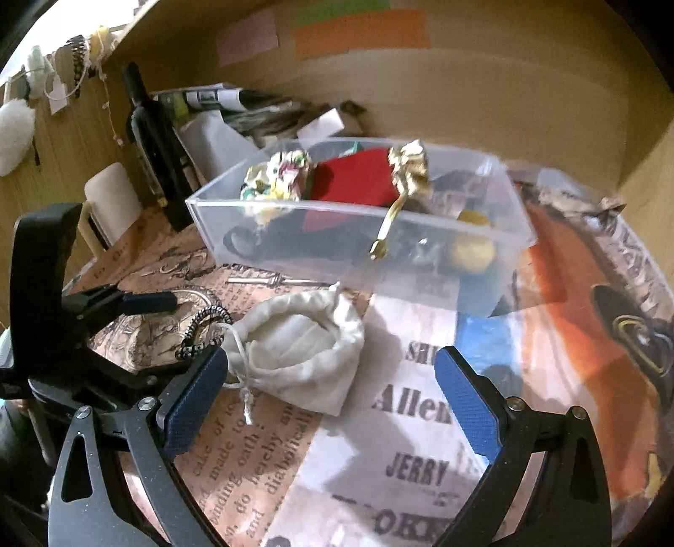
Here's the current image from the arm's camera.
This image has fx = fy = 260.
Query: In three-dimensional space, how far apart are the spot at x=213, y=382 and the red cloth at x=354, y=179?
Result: about 6.0 inches
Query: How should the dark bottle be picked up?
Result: Grip it firmly around the body and keep it upright, since it may be breakable.
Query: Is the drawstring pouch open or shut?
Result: open
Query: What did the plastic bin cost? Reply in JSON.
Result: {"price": null, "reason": "can't tell from the photo"}
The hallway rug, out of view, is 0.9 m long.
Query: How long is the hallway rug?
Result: The hallway rug is 0.9 m long.
